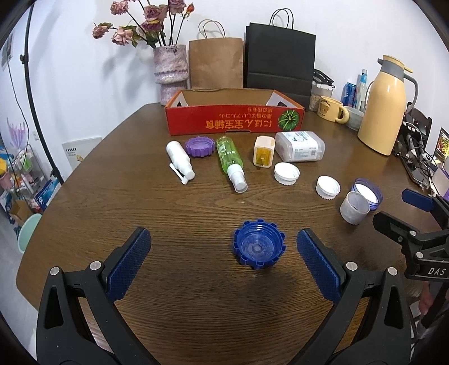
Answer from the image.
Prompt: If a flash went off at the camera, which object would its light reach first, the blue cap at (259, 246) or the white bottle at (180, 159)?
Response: the blue cap

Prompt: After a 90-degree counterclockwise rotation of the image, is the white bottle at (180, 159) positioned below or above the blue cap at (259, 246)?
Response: below

